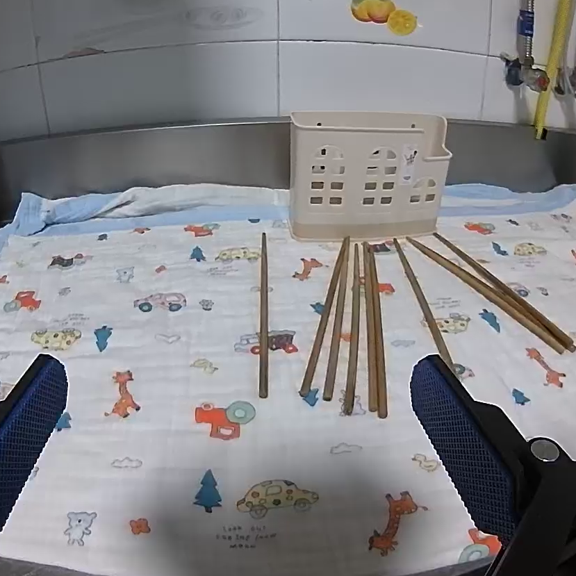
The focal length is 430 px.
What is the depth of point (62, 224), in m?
0.562
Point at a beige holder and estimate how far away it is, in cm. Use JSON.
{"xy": [367, 172], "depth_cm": 46.3}
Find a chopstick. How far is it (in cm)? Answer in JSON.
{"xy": [517, 301], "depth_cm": 38.1}
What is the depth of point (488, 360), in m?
0.327
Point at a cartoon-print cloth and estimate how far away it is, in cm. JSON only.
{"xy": [174, 476], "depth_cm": 25.7}
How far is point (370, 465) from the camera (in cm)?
25.8
